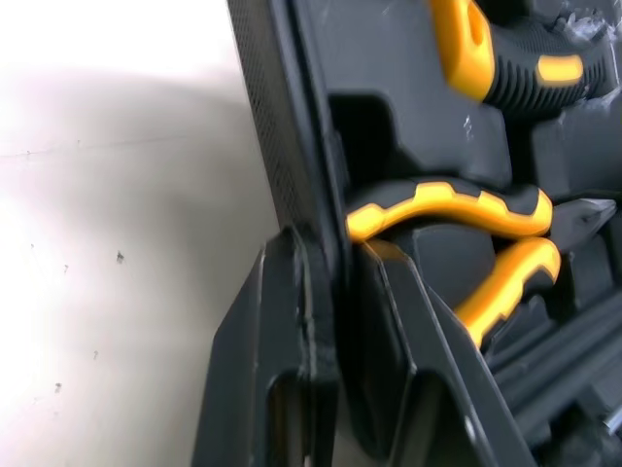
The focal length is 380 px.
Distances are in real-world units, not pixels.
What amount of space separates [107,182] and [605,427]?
180mm

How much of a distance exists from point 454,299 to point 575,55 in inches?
3.42

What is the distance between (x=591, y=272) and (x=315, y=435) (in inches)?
4.95

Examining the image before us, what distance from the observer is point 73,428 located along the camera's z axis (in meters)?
0.10

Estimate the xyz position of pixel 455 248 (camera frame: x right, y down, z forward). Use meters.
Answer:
(0.037, 0.005, 0.098)

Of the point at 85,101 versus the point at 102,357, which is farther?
the point at 85,101

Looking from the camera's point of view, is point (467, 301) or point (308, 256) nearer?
point (308, 256)

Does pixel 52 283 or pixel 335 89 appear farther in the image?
pixel 52 283

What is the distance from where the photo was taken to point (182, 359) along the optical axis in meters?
0.11

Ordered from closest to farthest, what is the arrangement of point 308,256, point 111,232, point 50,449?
point 308,256 → point 50,449 → point 111,232

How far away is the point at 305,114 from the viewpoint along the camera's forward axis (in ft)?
0.25

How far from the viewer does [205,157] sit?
143 millimetres

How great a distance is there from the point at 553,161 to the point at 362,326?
9.7 cm

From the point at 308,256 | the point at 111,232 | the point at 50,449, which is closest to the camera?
the point at 308,256

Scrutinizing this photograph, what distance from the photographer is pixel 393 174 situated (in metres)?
0.09

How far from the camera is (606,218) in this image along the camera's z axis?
13.8 cm

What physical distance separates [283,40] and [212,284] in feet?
0.26

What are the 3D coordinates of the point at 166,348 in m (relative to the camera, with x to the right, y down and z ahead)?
(-0.043, 0.035, 0.112)

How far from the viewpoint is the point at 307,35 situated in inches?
2.96

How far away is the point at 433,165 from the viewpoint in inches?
3.72

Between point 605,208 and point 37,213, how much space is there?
0.19 meters

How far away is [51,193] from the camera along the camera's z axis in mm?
123

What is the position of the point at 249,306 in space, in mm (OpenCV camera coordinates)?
(-11, 13, 64)
